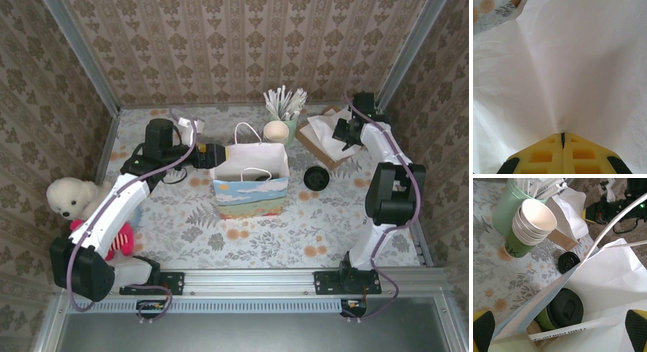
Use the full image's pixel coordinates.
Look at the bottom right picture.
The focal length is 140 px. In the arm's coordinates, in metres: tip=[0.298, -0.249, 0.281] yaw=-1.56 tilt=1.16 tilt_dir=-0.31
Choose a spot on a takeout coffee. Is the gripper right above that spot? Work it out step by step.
Takeout coffee: at (564, 314)
Spot straight below the gripper: (480, 347)
Offset right in the picture ~ 0.114 m
Offset up in the picture ~ 0.052 m
Picture right, in the arm's axes = (cos(yaw), sin(yaw)) = (cos(-1.56), sin(-1.56)) = (0.011, -1.000)
Picture up, in the arm's axes = (-sin(yaw), cos(yaw)) = (1.000, 0.011)
Move = offset right * picture right + offset up * picture up = 0.114 * (0.011, -1.000) + 0.052 * (1.000, 0.011) = (0.053, -0.113) m
Target = tip + move = (0.298, -0.249) + (0.053, -0.113) = (0.351, -0.362) m
Length of the move = sqrt(0.053**2 + (-0.113)**2) = 0.125 m
Lined up (within 0.02 m)? 0.125 >= 0.02, so no
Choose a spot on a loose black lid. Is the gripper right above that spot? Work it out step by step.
Loose black lid: at (569, 261)
Spot straight below the gripper: (480, 347)
Offset right in the picture ~ 0.214 m
Offset up in the picture ~ 0.275 m
Picture right, in the arm's axes = (cos(yaw), sin(yaw)) = (cos(-1.56), sin(-1.56)) = (0.011, -1.000)
Picture up, in the arm's axes = (-sin(yaw), cos(yaw)) = (1.000, 0.011)
Move = offset right * picture right + offset up * picture up = 0.214 * (0.011, -1.000) + 0.275 * (1.000, 0.011) = (0.277, -0.211) m
Target = tip + move = (0.298, -0.249) + (0.277, -0.211) = (0.575, -0.460) m
Length of the move = sqrt(0.277**2 + (-0.211)**2) = 0.348 m
Lined up (within 0.02 m)? 0.348 >= 0.02, so no
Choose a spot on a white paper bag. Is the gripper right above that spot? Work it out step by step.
White paper bag: at (621, 271)
Spot straight below the gripper: (480, 347)
Offset right in the picture ~ 0.151 m
Offset up in the picture ~ 0.101 m
Picture right, in the arm's axes = (cos(yaw), sin(yaw)) = (cos(-1.56), sin(-1.56)) = (0.011, -1.000)
Picture up, in the arm's axes = (-sin(yaw), cos(yaw)) = (1.000, 0.011)
Move = offset right * picture right + offset up * picture up = 0.151 * (0.011, -1.000) + 0.101 * (1.000, 0.011) = (0.103, -0.150) m
Target = tip + move = (0.298, -0.249) + (0.103, -0.150) = (0.401, -0.399) m
Length of the move = sqrt(0.103**2 + (-0.150)**2) = 0.182 m
Lined up (within 0.02 m)? 0.182 >= 0.02, so no
